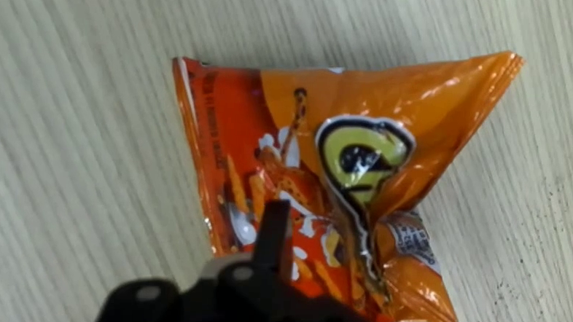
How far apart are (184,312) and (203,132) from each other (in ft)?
0.300

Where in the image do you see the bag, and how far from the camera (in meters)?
(331, 193), 0.170 meters

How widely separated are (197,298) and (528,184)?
0.530ft

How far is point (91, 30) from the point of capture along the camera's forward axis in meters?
0.208

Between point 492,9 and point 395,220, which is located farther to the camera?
point 492,9

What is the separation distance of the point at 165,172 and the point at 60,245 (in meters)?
0.051

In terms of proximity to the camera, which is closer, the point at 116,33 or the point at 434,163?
the point at 434,163

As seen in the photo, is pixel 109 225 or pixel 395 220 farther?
pixel 109 225

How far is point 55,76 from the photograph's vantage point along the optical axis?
21.0 centimetres

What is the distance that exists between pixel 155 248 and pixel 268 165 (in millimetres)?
73

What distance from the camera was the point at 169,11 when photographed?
207 millimetres

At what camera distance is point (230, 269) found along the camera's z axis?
0.117 meters

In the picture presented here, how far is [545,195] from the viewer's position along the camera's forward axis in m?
0.222

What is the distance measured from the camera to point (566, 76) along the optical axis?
21.3 cm

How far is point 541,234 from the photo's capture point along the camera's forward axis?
0.737 ft

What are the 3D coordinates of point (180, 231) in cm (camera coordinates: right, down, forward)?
(-4.3, 2.9, 22.1)

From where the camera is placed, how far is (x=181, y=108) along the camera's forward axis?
0.677 feet

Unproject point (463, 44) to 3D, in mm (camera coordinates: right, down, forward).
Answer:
(71, -47, 210)
